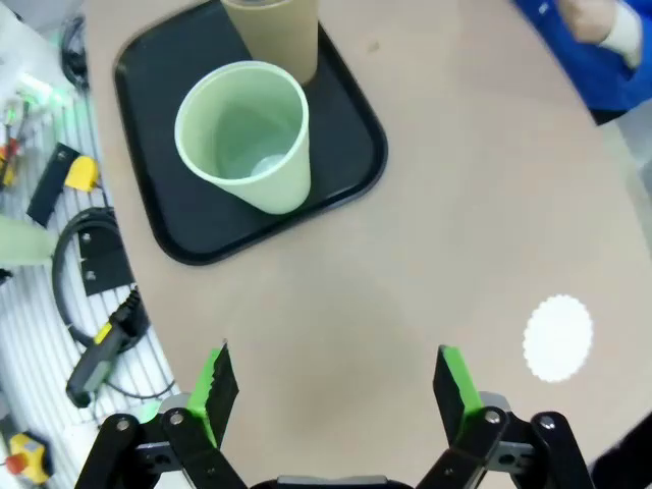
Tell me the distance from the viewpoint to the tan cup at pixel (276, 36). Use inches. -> approx. 10.7 inches
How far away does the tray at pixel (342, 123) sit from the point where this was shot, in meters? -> approx. 0.372 meters
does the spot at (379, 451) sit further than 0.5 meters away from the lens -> no
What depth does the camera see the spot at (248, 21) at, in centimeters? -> approx. 24.8 centimeters
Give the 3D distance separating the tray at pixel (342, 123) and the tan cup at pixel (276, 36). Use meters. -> approx. 0.125 meters
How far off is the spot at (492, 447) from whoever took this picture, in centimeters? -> approx. 7.9 centimeters
